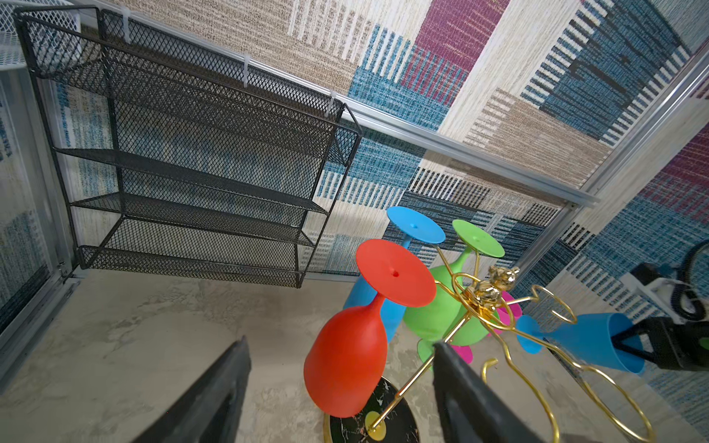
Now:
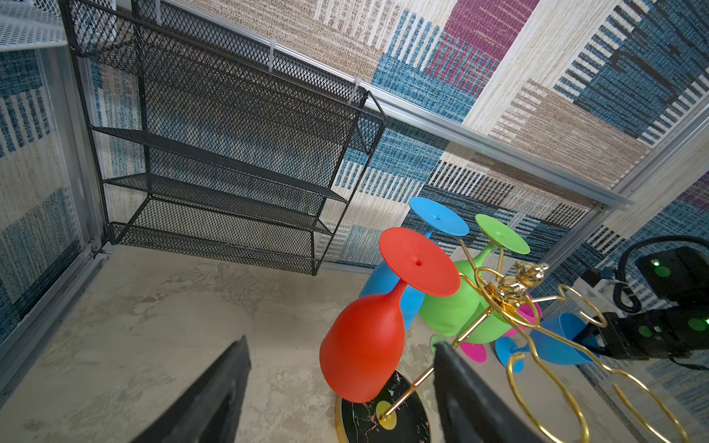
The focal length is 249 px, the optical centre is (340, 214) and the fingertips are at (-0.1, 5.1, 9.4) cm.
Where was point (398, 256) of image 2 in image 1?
[375, 269]
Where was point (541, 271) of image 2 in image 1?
[513, 275]
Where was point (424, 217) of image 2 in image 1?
[402, 227]
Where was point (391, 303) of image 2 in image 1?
[372, 314]
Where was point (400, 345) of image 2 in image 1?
[383, 355]
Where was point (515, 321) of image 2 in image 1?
[491, 325]
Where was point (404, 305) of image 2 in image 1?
[385, 315]
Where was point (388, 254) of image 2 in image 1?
[365, 268]
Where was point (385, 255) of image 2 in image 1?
[362, 269]
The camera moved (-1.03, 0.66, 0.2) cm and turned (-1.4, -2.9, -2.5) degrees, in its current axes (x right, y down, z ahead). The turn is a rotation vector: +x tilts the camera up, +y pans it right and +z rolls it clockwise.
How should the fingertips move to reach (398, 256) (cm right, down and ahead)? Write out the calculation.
Match in image 1: (375, 269)
Lens distortion: small
Without the rotation = (375, 269) rotated by (1.4, 2.9, 2.5) degrees = (385, 265)
Disparity in x = 385 − 398 = -13 px
Pixels from centre = 385 − 340 = 45 px
Depth = (focal length × move right − pixels from centre × move ahead) / disparity = (249 × (-1.03) − 45 × 0.2) / (-13) = (-256.47 − 9) / (-13) = -265.47 / (-13) = 20.4 cm
Right of the camera ≈ 4.7 cm
Down from the camera ≈ 3.3 cm
Offset = (right, down, depth) − fingertips = (4.7, 3.3, 20.4) − (-0.1, 5.1, 9.4) = (4.8, -1.8, 11.0) cm
Is that point where the fingertips would close? no
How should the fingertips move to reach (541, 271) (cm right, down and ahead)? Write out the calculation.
Match in image 1: (513, 275)
Lens distortion: small
Without the rotation = (513, 275) rotated by (1.4, 2.9, 2.5) degrees = (528, 279)
Disparity in x = 528 − 541 = -13 px
Pixels from centre = 528 − 340 = 188 px
Depth = (focal length × move right − pixels from centre × move ahead) / disparity = (249 × (-1.03) − 188 × 0.2) / (-13) = (-256.47 − 37.6) / (-13) = -294.07 / (-13) = 22.6 cm
Right of the camera ≈ 18.4 cm
Down from the camera ≈ 4.9 cm
Offset = (right, down, depth) − fingertips = (18.4, 4.9, 22.6) − (-0.1, 5.1, 9.4) = (18.5, -0.2, 13.2) cm
Is that point where the fingertips would close? no
